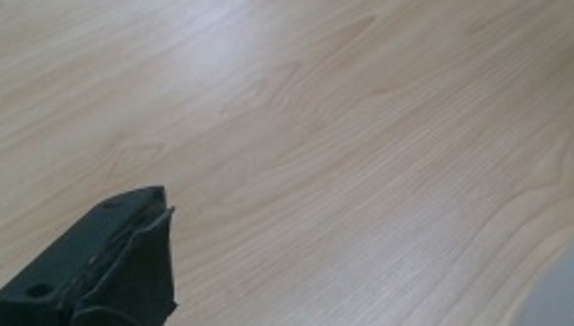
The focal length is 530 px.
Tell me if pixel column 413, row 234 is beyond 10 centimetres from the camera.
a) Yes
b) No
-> a
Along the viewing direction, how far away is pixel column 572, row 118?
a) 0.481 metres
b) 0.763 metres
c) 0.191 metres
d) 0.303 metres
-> d
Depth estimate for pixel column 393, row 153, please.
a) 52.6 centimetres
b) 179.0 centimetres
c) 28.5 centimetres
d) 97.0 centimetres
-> c
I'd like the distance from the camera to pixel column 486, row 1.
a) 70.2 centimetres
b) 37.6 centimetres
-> b
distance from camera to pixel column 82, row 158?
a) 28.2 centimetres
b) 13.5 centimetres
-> a
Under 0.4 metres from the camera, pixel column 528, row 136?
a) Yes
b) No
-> a
